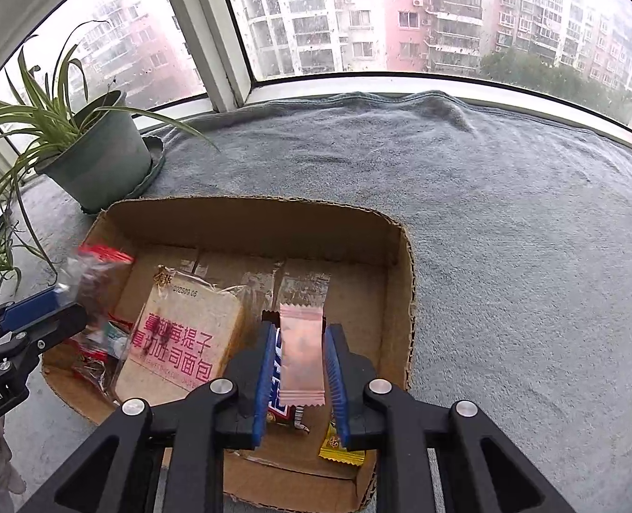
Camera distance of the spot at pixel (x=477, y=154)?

Roughly 27.5 centimeters.

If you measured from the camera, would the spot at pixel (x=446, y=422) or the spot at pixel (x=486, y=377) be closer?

The spot at pixel (x=446, y=422) is closer to the camera.

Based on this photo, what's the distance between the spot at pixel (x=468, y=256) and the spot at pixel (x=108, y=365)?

Looks like 30.6 centimeters.

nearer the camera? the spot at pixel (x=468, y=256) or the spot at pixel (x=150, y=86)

The spot at pixel (x=468, y=256), I think.

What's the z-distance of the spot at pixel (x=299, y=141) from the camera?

The depth is 31.4 centimeters.

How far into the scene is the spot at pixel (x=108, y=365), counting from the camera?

About 17.3 centimeters from the camera.

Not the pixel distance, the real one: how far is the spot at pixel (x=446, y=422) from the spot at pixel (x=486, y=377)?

~13.8 centimeters

